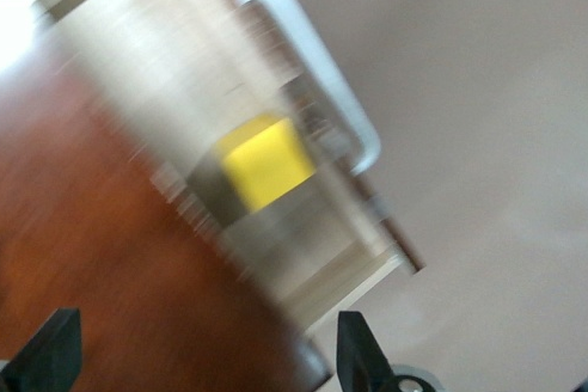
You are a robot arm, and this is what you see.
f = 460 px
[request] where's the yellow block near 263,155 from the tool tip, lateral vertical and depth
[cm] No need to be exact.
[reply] The fingertips will meet the yellow block near 263,155 after a gripper-frame move of 3 cm right, 4 cm up and 22 cm forward.
